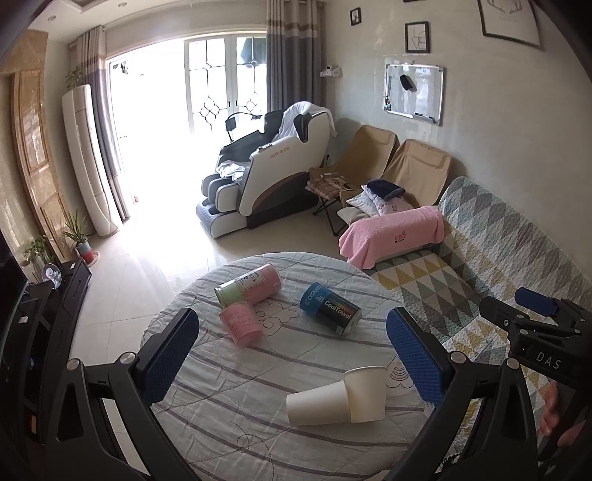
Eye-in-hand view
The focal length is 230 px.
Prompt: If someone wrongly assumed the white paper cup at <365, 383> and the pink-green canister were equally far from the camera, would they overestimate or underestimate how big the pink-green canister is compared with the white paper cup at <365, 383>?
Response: Underestimate.

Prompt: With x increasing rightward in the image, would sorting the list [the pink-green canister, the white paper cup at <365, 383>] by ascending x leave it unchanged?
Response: Yes.

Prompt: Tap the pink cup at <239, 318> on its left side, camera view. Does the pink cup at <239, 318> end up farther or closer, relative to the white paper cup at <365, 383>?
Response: Closer.

